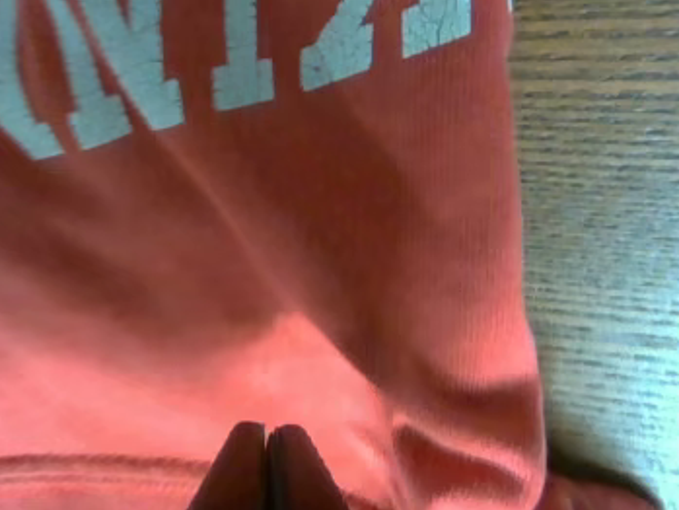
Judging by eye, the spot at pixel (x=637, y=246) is 4.4 inches from the camera.
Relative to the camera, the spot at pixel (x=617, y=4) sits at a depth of 3.9 inches.
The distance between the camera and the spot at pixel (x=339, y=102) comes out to 4.4 inches.
